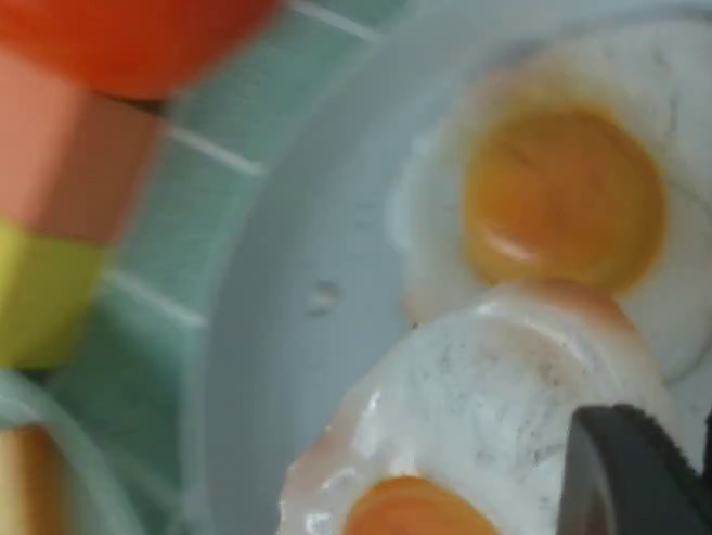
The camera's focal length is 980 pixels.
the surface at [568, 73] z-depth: 207mm
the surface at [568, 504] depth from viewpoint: 120mm
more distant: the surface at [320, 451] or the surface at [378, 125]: the surface at [378, 125]
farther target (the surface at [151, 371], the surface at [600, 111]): the surface at [151, 371]
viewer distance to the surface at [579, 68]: 206mm
